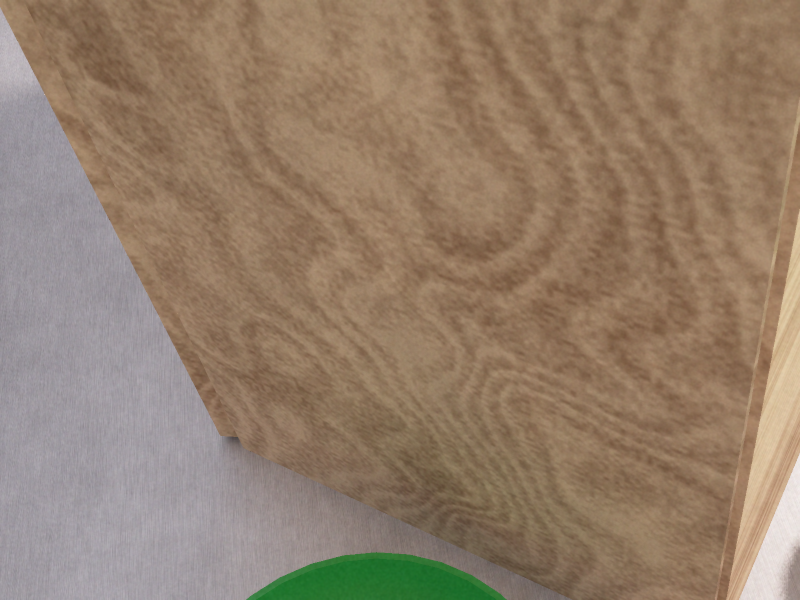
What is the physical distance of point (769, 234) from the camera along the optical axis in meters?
0.276

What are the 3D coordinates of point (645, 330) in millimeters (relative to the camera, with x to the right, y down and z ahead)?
(71, 9, 331)

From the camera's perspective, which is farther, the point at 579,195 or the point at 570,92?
the point at 579,195

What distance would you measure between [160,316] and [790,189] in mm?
320

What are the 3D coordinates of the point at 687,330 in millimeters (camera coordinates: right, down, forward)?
(81, 9, 321)

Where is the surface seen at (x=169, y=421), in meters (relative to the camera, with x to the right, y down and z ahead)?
(-0.123, 0.065, 0.610)

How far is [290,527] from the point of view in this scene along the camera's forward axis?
56.0 centimetres

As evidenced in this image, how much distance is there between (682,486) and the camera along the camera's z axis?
1.274 ft

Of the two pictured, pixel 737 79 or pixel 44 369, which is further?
pixel 44 369

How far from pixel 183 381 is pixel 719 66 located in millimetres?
434

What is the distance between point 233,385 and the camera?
533mm

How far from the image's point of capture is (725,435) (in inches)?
13.83

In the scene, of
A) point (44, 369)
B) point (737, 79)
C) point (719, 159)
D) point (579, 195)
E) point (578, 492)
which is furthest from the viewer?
point (44, 369)

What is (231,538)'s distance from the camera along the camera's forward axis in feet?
1.840

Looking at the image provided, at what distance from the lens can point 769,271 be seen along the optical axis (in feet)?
0.936

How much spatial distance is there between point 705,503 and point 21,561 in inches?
13.79

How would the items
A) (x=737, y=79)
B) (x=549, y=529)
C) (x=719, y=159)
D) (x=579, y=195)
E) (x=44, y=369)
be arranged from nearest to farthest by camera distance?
1. (x=737, y=79)
2. (x=719, y=159)
3. (x=579, y=195)
4. (x=549, y=529)
5. (x=44, y=369)

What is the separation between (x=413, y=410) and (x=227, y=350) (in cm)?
9.9

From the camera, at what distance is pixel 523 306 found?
35.5 cm

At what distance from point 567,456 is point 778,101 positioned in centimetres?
19.9

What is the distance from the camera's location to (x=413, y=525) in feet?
1.802

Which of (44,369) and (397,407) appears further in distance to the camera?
(44,369)

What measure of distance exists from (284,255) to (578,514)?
15.4 cm
